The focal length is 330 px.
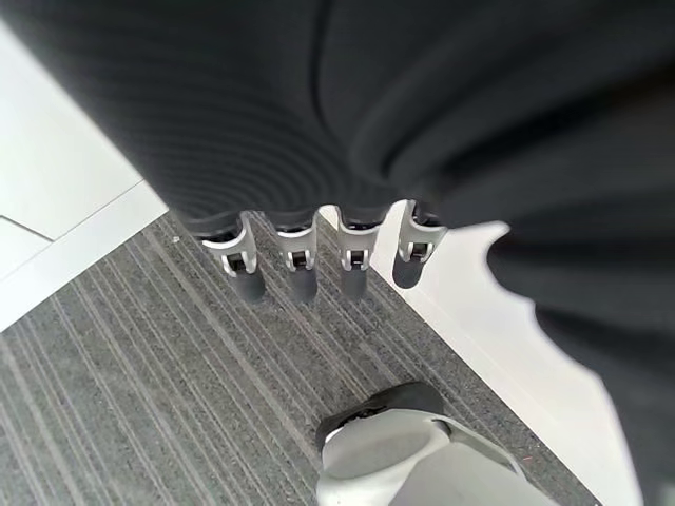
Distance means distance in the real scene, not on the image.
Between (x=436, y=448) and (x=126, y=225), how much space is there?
1.942 ft

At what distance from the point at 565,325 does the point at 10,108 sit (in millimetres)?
536

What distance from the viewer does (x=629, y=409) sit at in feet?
0.242

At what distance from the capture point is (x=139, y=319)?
527 mm

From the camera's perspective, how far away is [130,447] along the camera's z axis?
473 mm

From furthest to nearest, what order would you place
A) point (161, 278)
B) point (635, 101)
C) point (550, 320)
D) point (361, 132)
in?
point (161, 278)
point (550, 320)
point (361, 132)
point (635, 101)

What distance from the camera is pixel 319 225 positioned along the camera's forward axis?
563 millimetres

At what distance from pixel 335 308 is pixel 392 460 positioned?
31.6cm

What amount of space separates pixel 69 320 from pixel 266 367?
33.2cm

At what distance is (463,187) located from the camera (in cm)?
6.2

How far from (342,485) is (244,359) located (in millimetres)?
319

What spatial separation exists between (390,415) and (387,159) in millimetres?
247

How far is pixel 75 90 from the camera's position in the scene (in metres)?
0.056

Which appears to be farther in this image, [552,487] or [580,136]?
[552,487]

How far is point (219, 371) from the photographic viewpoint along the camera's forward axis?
0.499 metres

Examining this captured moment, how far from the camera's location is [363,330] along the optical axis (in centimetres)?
50.9

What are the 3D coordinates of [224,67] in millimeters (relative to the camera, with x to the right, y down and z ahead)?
(-20, -33, 52)

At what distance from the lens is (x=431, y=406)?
0.458 metres

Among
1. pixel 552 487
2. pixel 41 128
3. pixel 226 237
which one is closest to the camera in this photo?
pixel 226 237

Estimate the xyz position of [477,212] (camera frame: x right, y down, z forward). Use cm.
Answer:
(2.5, -1.2, 6.5)

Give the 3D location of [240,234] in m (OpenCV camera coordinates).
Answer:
(-0.039, -0.015, 0.122)

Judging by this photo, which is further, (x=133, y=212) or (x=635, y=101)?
(x=133, y=212)

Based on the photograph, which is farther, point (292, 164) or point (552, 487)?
point (552, 487)
